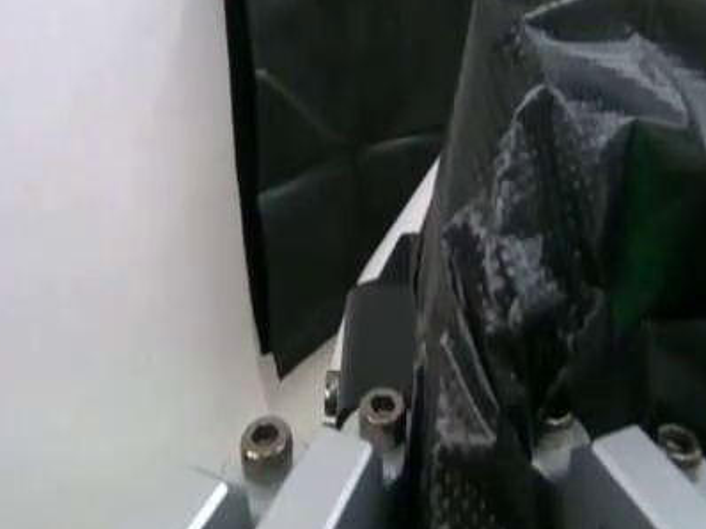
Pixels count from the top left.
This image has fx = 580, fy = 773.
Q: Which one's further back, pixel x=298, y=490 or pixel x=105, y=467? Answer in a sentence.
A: Given pixel x=298, y=490 and pixel x=105, y=467, the farther one from the lens is pixel x=105, y=467.
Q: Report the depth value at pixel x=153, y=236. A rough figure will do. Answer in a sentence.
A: The camera's distance to pixel x=153, y=236 comes out to 417mm.
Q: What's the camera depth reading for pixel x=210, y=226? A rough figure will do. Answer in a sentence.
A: Pixel x=210, y=226 sits 436mm from the camera.
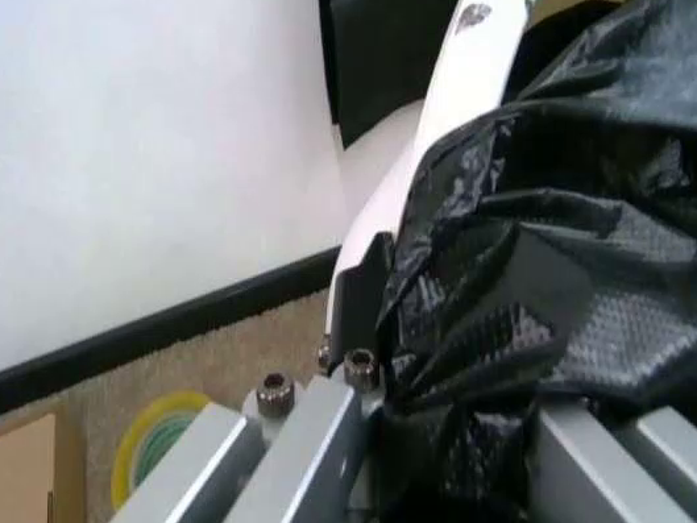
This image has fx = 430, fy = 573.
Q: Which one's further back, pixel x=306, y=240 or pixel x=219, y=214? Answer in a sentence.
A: Given pixel x=306, y=240 and pixel x=219, y=214, the farther one from the lens is pixel x=306, y=240.
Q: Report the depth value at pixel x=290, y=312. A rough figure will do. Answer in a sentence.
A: The camera's distance to pixel x=290, y=312 comes out to 589mm.
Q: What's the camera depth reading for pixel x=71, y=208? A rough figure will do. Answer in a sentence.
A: Pixel x=71, y=208 sits 415mm from the camera.
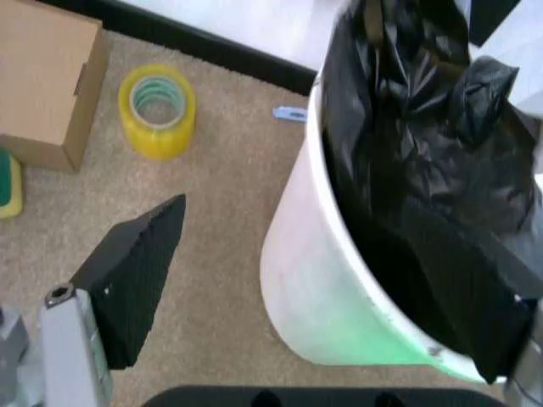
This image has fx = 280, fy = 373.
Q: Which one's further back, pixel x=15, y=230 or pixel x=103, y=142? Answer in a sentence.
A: Given pixel x=15, y=230 and pixel x=103, y=142, the farther one from the lens is pixel x=103, y=142.
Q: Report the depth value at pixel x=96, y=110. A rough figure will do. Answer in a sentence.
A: The camera's distance to pixel x=96, y=110 comes out to 462mm.
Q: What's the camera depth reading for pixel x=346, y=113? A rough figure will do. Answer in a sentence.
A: Pixel x=346, y=113 sits 217mm from the camera.
